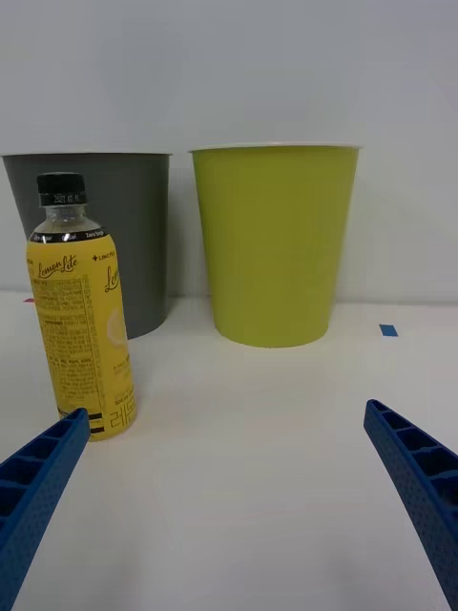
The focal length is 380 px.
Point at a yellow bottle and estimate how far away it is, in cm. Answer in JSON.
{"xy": [72, 270], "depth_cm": 25.2}
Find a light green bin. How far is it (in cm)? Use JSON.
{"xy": [274, 236], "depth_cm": 40.5}
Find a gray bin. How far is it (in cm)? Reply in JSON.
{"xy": [133, 198], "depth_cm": 42.5}
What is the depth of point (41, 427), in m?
0.323
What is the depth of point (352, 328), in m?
0.510
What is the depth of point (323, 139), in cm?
52.7
